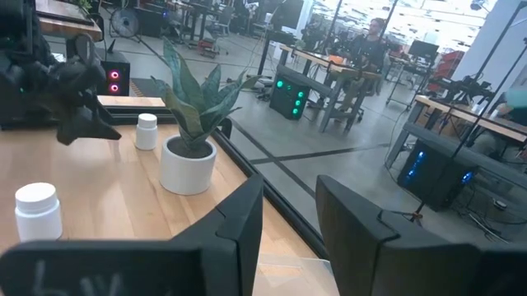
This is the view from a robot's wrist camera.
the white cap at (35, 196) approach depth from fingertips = 163 millimeters
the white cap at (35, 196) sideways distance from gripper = left 267 millimeters
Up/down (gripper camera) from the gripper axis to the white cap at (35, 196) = down
